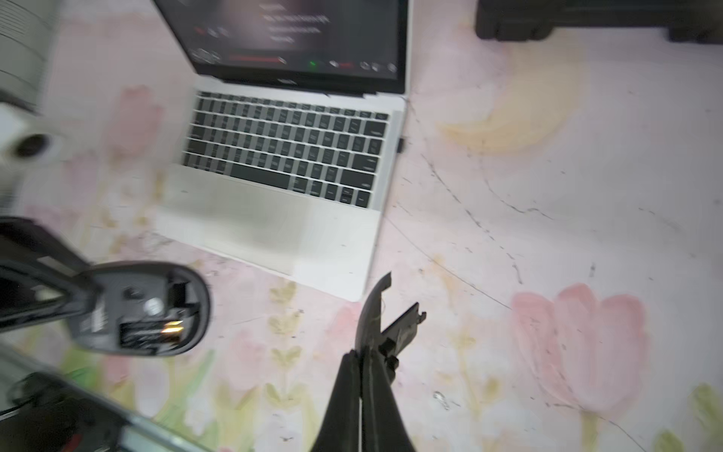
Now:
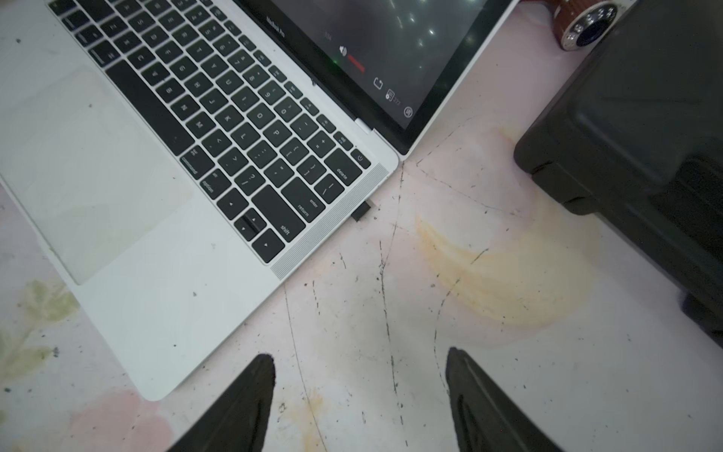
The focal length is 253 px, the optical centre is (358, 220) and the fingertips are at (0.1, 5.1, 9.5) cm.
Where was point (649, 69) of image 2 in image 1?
out of view
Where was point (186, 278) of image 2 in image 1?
[335, 241]
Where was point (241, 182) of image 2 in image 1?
[328, 178]
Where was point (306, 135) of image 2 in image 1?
[342, 127]
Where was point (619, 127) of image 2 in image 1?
out of view
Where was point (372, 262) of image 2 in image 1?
[424, 168]
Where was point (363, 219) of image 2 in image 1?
[403, 149]
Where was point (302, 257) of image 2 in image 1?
[383, 192]
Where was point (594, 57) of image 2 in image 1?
out of view
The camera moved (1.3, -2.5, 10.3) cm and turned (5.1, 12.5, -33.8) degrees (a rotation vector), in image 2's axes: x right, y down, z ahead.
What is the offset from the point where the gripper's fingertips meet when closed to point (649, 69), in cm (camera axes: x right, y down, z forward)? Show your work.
Same point in image 1: out of view, so can't triangulate
Estimated depth ≈ 15.9 cm
Right of the camera ≈ 18.4 cm
Down from the camera ≈ -8.9 cm
Offset = (right, down, depth) − fingertips = (18.4, -8.9, 15.9) − (0.1, 5.1, 9.5) = (18.3, -14.0, 6.4) cm
Between the fingers? no
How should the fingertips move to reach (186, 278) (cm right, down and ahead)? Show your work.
Same point in image 1: (335, 241)
Lens distortion: small
Without the rotation = (335, 241) rotated by (-5.1, -12.5, 33.8) degrees = (265, 230)
Parallax in x = 265 − 186 = 79 px
Pixels from centre = 265 − 358 = -93 px
Depth = (focal length × move right − pixels from centre × move ahead) / parallax = (253 × 1.3 − (-93) × 10.3) / 79 = (328.9 − (-957.9)) / 79 = 1286.8 / 79 = 16.3 cm
Right of the camera ≈ -11.1 cm
Down from the camera ≈ 3.5 cm
Offset = (right, down, depth) − fingertips = (-11.1, 3.5, 16.3) − (0.1, 5.1, 9.5) = (-11.2, -1.6, 6.8) cm
Between the fingers? no
